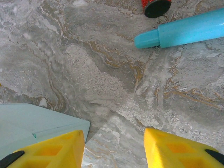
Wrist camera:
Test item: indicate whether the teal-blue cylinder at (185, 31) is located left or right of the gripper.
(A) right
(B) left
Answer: A
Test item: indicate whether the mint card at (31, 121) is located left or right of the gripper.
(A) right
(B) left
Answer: B
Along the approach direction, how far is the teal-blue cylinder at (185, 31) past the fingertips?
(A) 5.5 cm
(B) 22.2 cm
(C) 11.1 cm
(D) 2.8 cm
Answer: C
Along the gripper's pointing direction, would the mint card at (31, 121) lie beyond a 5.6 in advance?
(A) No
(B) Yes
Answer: A
